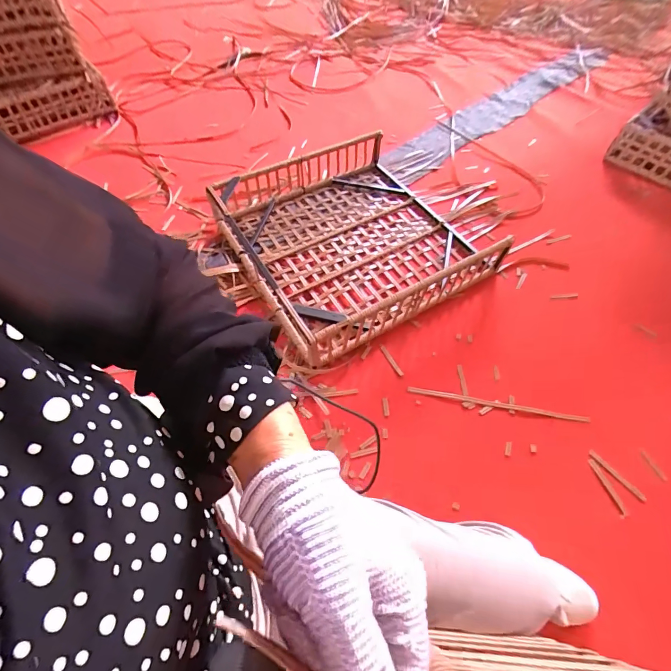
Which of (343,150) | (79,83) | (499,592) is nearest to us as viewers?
(499,592)

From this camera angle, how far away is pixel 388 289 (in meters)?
1.000

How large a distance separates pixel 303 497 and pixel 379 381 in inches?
28.27

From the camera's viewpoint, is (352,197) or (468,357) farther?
(352,197)

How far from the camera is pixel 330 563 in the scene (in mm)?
140

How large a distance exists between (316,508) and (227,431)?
0.062m

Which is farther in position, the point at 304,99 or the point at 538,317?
the point at 304,99

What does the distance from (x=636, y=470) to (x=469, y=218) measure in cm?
77.0

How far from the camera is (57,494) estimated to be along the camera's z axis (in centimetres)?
13.9

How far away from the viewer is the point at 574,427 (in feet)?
2.662

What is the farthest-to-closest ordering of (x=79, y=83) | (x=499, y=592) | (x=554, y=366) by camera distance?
(x=79, y=83), (x=554, y=366), (x=499, y=592)

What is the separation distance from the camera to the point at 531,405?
83.8cm

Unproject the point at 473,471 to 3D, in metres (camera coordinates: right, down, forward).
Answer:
(0.293, 0.288, 0.785)

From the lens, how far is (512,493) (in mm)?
755

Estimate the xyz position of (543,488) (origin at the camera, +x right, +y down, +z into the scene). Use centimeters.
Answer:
(42.1, 31.1, 75.2)

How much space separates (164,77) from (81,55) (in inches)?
13.68

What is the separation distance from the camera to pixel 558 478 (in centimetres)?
75.9

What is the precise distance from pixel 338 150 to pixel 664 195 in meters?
1.143

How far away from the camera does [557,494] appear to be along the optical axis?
745 millimetres

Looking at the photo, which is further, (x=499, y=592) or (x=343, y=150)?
(x=343, y=150)

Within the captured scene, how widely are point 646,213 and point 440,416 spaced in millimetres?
1201

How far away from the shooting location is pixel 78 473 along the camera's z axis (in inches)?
5.66

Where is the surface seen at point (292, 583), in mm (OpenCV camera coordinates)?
(-16, 95, 142)
